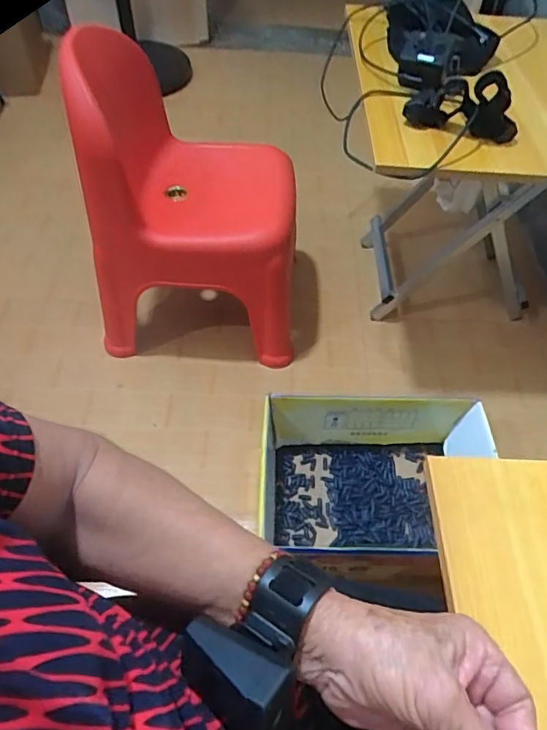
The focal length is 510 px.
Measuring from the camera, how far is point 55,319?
4.028ft

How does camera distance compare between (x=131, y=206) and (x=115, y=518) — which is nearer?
(x=115, y=518)

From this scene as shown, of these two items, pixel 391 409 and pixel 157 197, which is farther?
pixel 157 197

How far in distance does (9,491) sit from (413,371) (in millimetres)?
961

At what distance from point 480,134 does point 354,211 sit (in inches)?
29.55

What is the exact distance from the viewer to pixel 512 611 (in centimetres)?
37.5

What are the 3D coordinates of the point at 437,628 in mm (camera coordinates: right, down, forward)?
(93, 149, 288)

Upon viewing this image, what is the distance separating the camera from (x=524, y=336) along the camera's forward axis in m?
1.262

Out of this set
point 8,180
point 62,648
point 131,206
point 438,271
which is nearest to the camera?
point 62,648

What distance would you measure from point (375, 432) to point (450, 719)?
2.342 ft

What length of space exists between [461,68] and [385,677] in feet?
3.271

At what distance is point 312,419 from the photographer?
3.005 ft

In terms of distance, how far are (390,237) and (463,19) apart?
0.598 meters

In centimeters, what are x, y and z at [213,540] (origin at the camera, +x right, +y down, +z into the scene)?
(-3.8, 11.2, 32.6)

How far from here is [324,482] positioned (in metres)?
0.960

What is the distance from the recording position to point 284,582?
0.305 metres

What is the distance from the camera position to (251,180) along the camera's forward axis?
43.54 inches

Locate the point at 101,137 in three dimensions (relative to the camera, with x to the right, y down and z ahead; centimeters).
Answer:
(-26.5, -35.0, 78.5)

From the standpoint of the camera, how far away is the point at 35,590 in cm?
24.9

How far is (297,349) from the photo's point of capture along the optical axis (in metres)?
1.157

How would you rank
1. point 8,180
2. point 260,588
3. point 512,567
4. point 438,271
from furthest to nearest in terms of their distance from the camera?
point 8,180, point 438,271, point 512,567, point 260,588

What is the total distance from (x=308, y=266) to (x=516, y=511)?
0.962 metres

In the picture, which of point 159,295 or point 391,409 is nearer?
point 391,409
